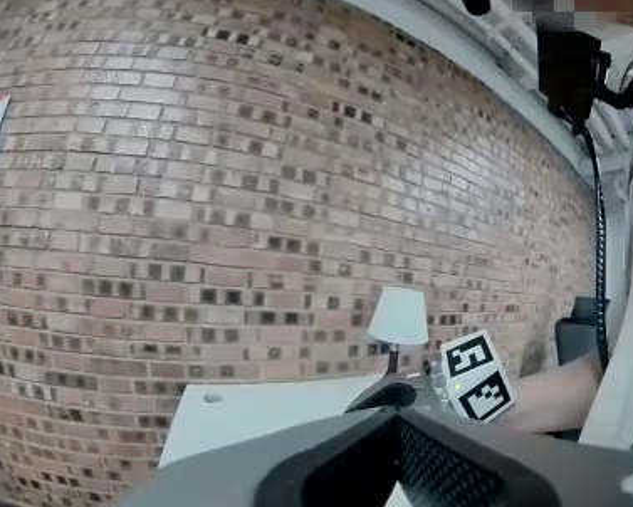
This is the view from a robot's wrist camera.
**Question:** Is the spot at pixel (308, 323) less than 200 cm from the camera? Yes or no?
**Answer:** yes

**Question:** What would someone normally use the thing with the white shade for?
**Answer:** Lighting up a room

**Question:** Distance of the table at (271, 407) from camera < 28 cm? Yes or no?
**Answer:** no

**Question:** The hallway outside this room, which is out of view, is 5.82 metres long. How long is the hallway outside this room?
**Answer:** The hallway is 5.82 metres long.

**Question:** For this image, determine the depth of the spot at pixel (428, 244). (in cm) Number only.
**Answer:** 99.8

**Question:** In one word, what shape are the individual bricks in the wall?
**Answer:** Rectangular

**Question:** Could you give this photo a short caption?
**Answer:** Gripper's view of a brick-walled room

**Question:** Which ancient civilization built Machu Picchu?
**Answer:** The Inca

